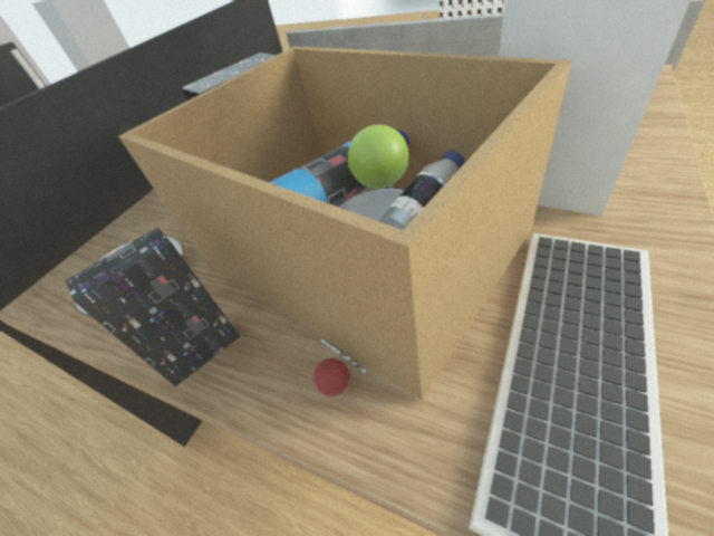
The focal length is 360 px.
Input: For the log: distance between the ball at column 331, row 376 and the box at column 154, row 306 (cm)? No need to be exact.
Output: 19 centimeters.
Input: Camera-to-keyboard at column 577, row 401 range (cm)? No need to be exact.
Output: 33 centimeters.
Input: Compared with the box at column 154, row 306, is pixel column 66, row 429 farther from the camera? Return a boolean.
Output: True
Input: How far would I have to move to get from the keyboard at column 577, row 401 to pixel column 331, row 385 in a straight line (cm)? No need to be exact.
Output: 23 centimeters.
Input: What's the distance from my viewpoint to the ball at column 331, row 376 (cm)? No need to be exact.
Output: 37 centimeters.
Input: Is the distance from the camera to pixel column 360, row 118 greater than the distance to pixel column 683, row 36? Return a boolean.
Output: False
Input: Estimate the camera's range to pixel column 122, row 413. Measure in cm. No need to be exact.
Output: 121 centimeters.
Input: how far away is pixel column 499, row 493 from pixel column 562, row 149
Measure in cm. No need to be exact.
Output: 41 centimeters.
